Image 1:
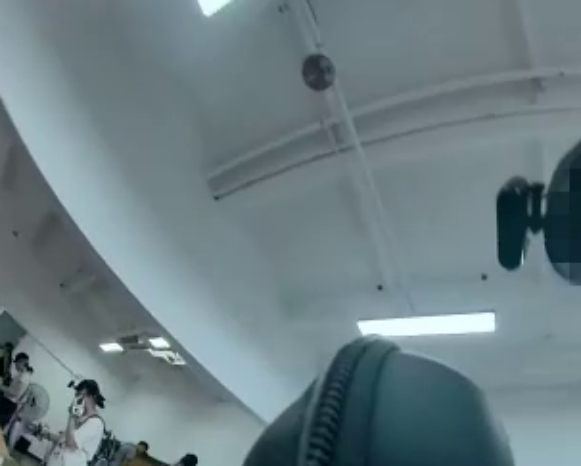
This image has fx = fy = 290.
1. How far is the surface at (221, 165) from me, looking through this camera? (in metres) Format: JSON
{"answer_m": 2.87}
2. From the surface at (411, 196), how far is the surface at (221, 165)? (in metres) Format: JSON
{"answer_m": 1.71}
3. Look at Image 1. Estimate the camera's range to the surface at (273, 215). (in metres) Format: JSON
{"answer_m": 3.08}
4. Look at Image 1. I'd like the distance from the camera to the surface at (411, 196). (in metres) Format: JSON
{"answer_m": 2.32}
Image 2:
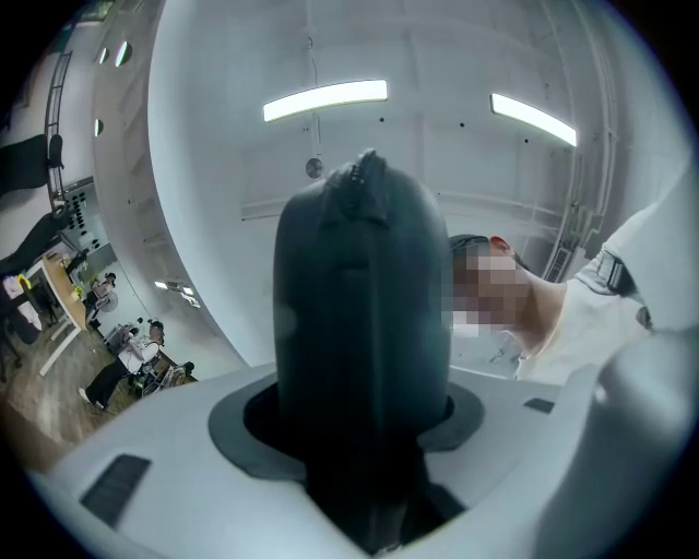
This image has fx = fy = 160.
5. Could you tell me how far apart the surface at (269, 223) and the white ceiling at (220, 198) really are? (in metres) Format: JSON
{"answer_m": 0.85}
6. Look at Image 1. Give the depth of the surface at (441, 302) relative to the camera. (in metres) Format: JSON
{"answer_m": 2.52}
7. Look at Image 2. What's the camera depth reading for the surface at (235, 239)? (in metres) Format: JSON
{"answer_m": 2.36}
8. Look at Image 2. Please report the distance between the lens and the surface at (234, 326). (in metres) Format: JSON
{"answer_m": 2.41}
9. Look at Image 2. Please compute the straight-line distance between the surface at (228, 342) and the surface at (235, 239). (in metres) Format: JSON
{"answer_m": 1.74}
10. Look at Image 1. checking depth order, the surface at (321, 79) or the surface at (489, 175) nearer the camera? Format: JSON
{"answer": "surface at (321, 79)"}
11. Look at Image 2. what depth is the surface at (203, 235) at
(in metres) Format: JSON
{"answer_m": 1.80}
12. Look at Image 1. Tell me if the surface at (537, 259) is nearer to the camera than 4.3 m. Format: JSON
{"answer": true}
